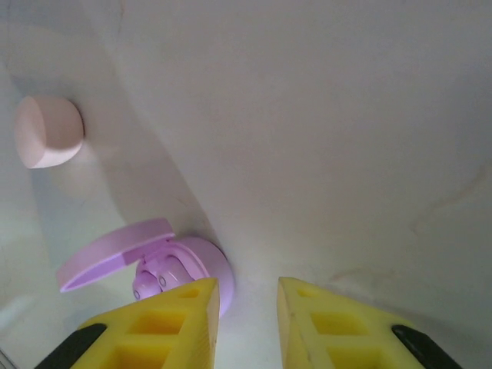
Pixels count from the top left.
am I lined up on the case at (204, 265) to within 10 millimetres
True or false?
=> false
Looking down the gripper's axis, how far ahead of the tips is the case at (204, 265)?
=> 2.4 centimetres
